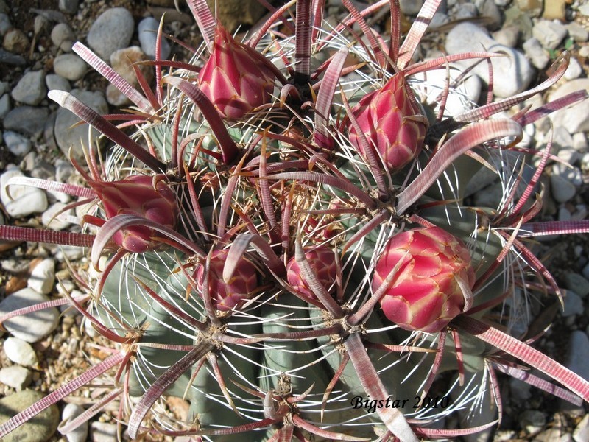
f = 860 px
**Question:** Any idea how far the gray rock at 503,66 is from the pink and yellow flower bud at 424,278 in cm? Leave out the unit.
**Answer:** 17.0

**Question:** Any idea how far the round stone at 111,32 is from the spot at pixel 513,35 in cm? Leave out the unit.
**Answer:** 18.4

**Question:** Any idea how far the spot at pixel 40,16 is from the spot at pixel 586,3 in cm? Leave out the unit.
**Answer:** 25.6

**Question:** Estimate depth: the round stone at 111,32. Report lengths in cm. Leave out the unit.
**Answer:** 39.9

**Question:** I need the depth offset of the gray rock at 503,66 relative to the spot at pixel 319,144, please. Report lengths in cm. Leave out the unit.
**Answer:** 11.2

